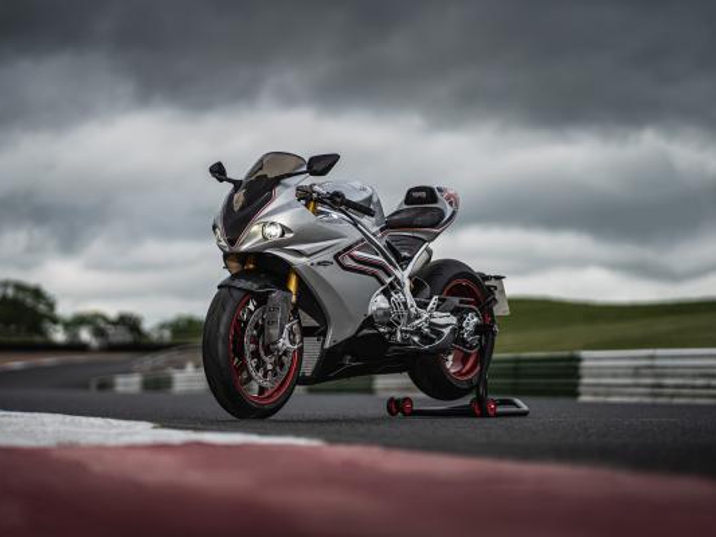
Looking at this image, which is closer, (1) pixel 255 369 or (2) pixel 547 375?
(1) pixel 255 369

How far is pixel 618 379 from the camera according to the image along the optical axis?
12.8 metres

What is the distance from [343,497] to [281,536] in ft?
1.11

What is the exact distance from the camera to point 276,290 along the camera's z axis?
5.62 metres

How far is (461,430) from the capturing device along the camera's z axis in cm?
500

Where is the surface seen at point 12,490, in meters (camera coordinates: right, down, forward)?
(-0.91, 0.59, 2.59)

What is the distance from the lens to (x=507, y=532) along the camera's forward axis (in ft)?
6.79

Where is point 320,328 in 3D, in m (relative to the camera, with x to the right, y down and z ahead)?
(-0.23, 0.37, 6.03)

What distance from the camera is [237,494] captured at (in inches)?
94.5

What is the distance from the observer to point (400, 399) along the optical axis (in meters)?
7.20

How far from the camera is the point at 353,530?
6.79 ft

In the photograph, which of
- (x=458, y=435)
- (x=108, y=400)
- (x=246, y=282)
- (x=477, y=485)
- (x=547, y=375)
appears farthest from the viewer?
(x=547, y=375)

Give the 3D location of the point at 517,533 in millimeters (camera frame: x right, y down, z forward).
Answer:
(336, 557, 2063)

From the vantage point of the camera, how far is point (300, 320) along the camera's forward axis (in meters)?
5.97

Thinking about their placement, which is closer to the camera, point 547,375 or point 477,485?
point 477,485

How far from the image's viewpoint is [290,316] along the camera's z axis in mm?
5837

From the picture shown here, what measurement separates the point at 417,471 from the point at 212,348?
2.88m

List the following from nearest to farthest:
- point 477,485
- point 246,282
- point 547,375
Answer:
point 477,485
point 246,282
point 547,375

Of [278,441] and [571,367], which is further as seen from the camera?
[571,367]

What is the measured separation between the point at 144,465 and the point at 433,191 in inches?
189

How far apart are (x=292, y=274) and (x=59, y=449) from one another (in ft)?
9.44

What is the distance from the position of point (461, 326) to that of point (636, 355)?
20.6 feet

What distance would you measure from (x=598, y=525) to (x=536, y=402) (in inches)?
369
